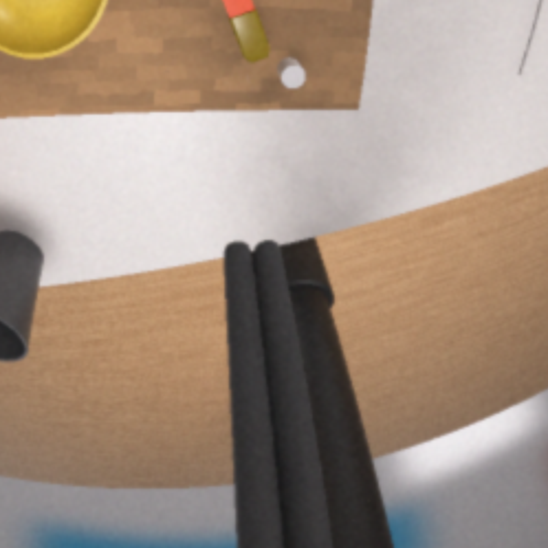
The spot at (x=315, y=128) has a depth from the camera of 31.0 cm.
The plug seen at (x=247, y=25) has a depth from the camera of 22.8 cm.
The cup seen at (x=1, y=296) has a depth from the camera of 28.7 cm.
